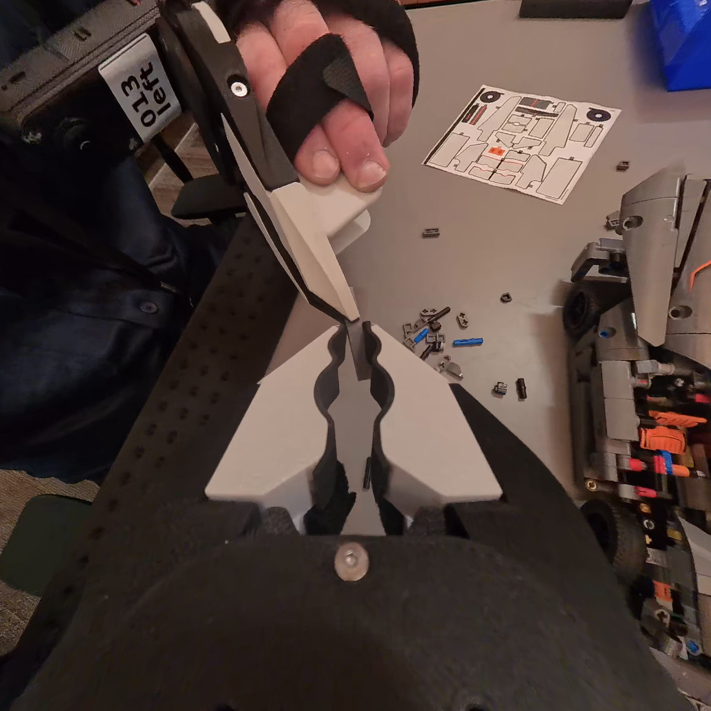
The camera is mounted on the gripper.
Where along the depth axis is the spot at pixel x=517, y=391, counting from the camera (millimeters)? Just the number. 240
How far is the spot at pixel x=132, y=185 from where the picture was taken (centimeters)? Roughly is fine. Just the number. 30
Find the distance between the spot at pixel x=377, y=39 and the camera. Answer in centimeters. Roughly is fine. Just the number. 14
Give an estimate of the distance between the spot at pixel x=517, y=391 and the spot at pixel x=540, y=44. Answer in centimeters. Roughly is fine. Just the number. 48
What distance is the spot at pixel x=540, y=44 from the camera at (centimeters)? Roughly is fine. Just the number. 39
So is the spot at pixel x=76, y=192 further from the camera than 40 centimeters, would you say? No
